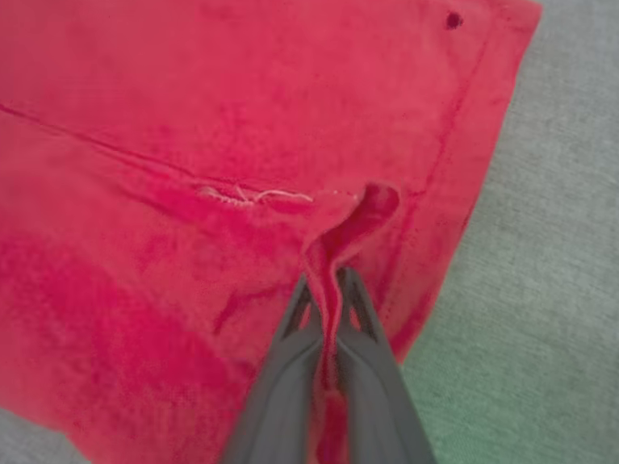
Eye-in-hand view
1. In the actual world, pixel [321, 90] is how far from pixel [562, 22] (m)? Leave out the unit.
0.119
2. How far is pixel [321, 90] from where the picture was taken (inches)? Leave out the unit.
5.8
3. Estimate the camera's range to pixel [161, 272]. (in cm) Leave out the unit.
13.3
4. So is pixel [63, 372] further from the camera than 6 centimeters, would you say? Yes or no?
Yes.
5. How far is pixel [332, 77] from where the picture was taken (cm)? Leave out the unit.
14.8
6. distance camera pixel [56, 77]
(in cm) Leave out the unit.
15.6
